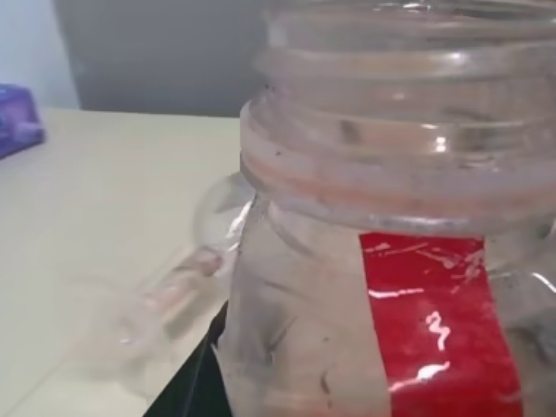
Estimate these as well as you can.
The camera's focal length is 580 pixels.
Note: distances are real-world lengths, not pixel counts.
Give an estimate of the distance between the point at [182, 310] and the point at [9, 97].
They're about 41.0 centimeters apart.

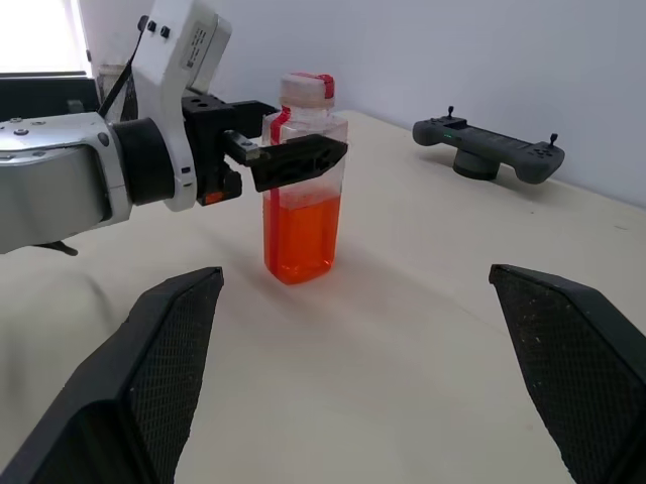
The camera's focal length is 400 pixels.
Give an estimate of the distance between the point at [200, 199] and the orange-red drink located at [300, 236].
They're about 8.6 centimeters apart.

